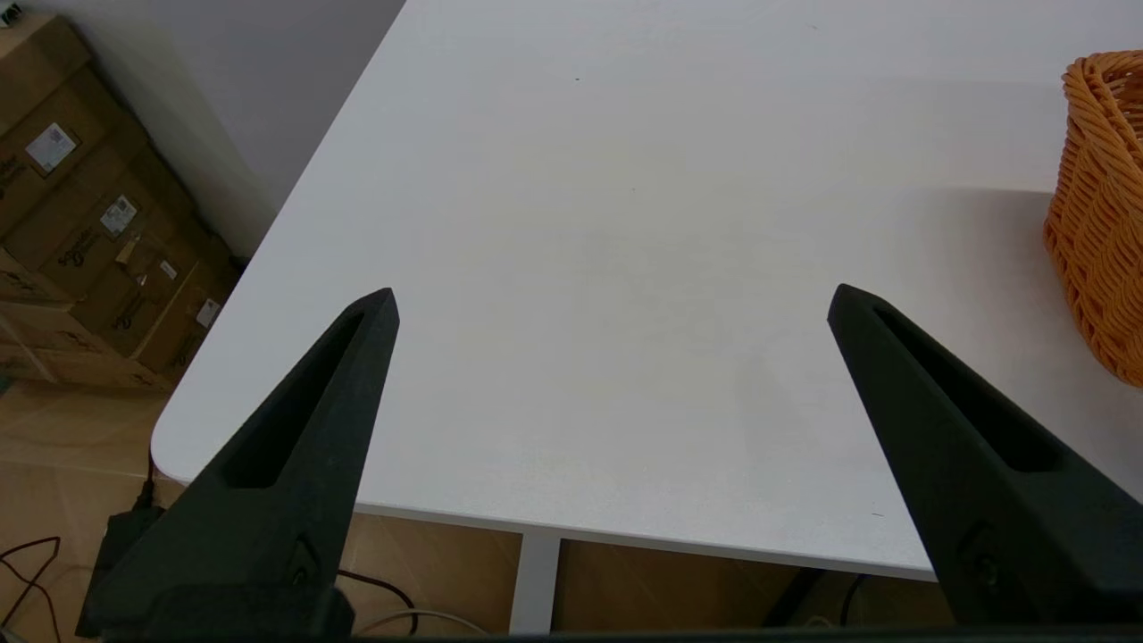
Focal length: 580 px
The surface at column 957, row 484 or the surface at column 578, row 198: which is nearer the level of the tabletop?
The surface at column 578, row 198.
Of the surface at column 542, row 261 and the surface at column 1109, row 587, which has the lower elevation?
The surface at column 542, row 261.
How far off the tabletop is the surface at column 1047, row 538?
Approx. 19.5 cm.
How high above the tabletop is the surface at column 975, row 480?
Approx. 18.6 cm.
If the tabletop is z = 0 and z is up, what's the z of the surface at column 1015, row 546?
Approx. 18.9 cm.
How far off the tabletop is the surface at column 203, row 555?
Approx. 19.8 cm.
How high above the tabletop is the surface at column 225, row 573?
Approx. 19.9 cm.
